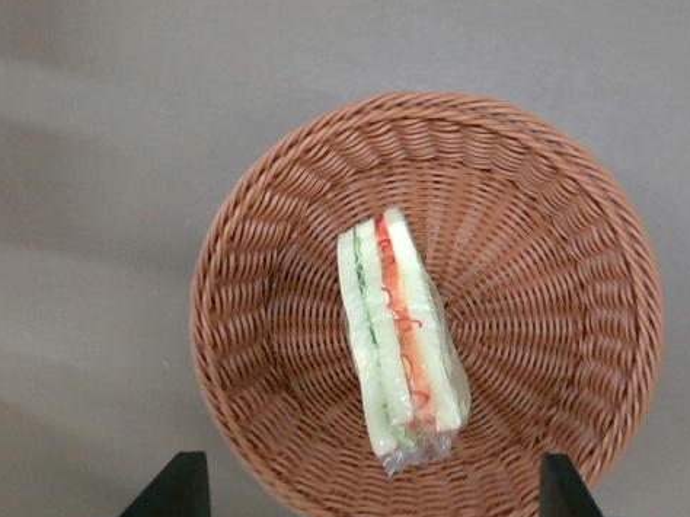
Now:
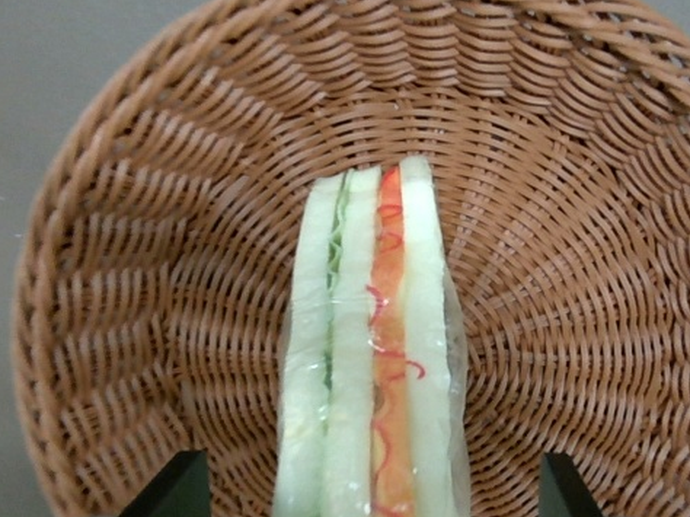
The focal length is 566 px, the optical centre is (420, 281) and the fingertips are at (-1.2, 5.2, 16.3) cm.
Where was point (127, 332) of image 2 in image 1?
[252, 352]
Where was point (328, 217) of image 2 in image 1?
[351, 256]
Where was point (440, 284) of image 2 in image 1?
[420, 277]
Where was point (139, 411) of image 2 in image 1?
[269, 397]
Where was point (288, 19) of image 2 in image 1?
[303, 156]
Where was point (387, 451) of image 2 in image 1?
[411, 365]
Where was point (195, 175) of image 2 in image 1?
[268, 250]
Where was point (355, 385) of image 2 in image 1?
[388, 337]
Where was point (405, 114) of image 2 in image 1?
[379, 182]
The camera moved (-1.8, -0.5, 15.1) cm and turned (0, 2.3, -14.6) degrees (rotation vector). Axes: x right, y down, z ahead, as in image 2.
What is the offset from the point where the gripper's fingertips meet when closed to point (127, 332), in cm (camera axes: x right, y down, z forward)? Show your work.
Match in image 1: (252, 352)
Lens distortion: small
With the camera's turn undone = (252, 352) rotated by (0, -2.3, 14.6) degrees = (214, 305)
Parallax in x = 214 − 127 = 87 px
Pixels from centre = 214 − 420 = -206 px
Depth = (focal length × move right − pixels from centre × move ahead) / parallax = (566 × (-1.8) − (-206) × 15.1) / 87 = (-1018.8 − (-3110.6)) / 87 = 2091.8 / 87 = 24.0 cm
Right of the camera = (x − centre x) × depth / focal length = (127 − 420) × 24.0 / 566 = -12.4 cm
Down from the camera = (y − centre y) × depth / focal length = (332 − 281) × 24.0 / 566 = 2.2 cm
Offset = (right, down, depth) − fingertips = (-12.4, 2.2, 24.0) − (-1.2, 5.2, 16.3) = (-11.2, -3.0, 7.7) cm
If I closed now, would that point be between the fingertips? no
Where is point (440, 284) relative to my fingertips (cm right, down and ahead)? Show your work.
Match in image 1: (420, 277)
Lens distortion: small
With the camera's turn undone = (420, 277) rotated by (0, -2.3, 14.6) degrees = (399, 274)
Parallax in x = 399 − 440 = -41 px
Pixels from centre = 399 − 420 = -21 px
Depth = (focal length × move right − pixels from centre × move ahead) / parallax = (566 × (-1.8) − (-21) × 15.1) / (-41) = (-1018.8 − (-317.1)) / (-41) = -701.7 / (-41) = 17.1 cm
Right of the camera = (x − centre x) × depth / focal length = (440 − 420) × 17.1 / 566 = 0.6 cm
Down from the camera = (y − centre y) × depth / focal length = (284 − 281) × 17.1 / 566 = 0.1 cm
Offset = (right, down, depth) − fingertips = (0.6, 0.1, 17.1) − (-1.2, 5.2, 16.3) = (1.8, -5.1, 0.8) cm
If I closed now, would that point be between the fingertips? no
